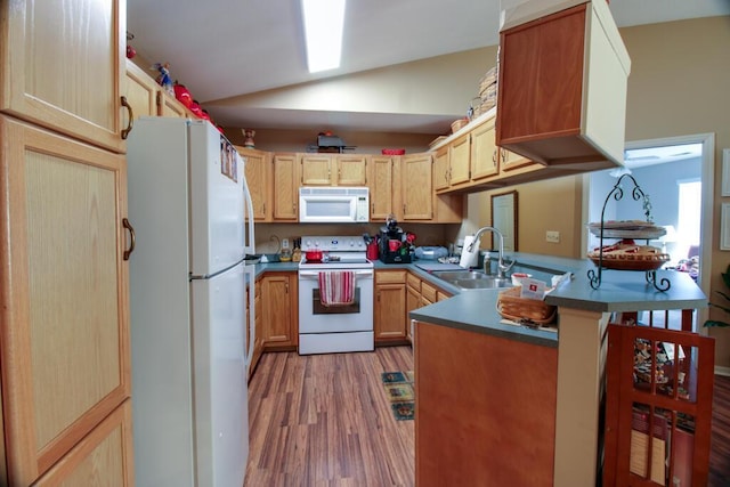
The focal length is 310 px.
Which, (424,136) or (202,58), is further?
(424,136)

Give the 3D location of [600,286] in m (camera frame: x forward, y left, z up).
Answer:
(1.12, -0.85, -0.16)

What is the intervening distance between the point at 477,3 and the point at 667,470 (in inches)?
116

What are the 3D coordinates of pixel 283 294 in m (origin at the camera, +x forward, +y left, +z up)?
(3.18, 0.84, -0.53)

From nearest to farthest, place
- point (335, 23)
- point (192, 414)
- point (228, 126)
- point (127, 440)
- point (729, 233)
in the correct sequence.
point (127, 440)
point (192, 414)
point (335, 23)
point (729, 233)
point (228, 126)

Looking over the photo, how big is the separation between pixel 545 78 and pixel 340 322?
2.65 m

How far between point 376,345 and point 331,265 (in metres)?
1.00

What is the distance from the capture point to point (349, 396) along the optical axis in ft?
7.84

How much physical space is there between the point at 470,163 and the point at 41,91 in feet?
8.64

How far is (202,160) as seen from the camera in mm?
1065

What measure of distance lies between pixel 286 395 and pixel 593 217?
477 centimetres

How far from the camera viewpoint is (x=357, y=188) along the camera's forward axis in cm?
347

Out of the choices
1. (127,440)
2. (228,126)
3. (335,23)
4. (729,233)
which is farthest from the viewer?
(228,126)

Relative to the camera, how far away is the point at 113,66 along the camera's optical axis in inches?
32.7

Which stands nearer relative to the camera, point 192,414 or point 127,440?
point 127,440

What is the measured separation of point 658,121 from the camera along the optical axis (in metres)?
2.79

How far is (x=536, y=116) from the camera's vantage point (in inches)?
43.2

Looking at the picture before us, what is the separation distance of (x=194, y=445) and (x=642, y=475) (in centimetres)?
149

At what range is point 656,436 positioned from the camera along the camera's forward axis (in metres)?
0.98

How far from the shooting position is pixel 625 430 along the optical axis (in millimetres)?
992

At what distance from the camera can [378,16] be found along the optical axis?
2.26m

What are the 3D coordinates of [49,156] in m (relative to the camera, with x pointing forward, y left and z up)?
(0.62, 0.64, 0.17)
